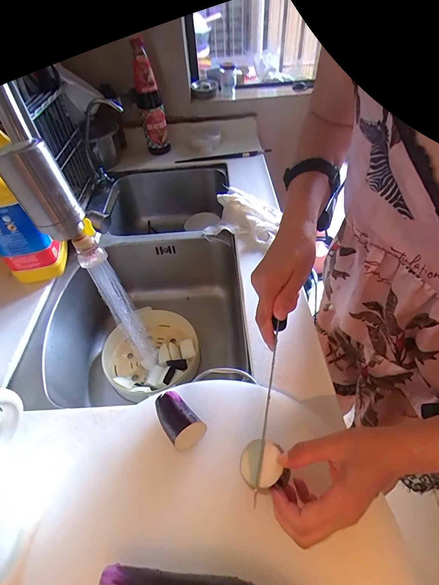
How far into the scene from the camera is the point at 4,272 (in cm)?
54.8

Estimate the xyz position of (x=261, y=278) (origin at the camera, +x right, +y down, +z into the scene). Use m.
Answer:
(0.049, -0.016, 0.352)

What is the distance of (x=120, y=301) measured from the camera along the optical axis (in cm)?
49.4

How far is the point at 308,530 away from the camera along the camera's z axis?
0.255 meters

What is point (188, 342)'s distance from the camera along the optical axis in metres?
0.679

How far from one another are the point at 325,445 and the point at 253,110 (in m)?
0.893

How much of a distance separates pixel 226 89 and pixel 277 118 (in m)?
0.169

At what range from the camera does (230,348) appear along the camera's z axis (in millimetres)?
682

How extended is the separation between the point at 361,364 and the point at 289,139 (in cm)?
71.4

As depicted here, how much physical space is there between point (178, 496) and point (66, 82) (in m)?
0.792

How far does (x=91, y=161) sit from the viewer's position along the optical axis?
72.5 cm

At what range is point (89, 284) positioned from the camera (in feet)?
2.097

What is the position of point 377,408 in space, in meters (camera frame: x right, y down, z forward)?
(0.250, 0.184, 0.480)

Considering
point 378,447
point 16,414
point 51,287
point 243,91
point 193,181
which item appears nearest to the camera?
point 378,447

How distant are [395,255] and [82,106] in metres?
0.721

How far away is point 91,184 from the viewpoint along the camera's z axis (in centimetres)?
73.4

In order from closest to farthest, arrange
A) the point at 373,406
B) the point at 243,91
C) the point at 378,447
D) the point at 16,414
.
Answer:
the point at 378,447, the point at 16,414, the point at 373,406, the point at 243,91

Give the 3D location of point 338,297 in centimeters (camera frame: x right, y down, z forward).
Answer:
(16.5, 0.7, 41.9)

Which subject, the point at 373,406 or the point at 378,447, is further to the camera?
the point at 373,406

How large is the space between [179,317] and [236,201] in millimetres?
285

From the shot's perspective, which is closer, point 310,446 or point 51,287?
point 310,446

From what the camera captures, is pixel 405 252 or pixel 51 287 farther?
pixel 51 287

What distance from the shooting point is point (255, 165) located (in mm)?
834
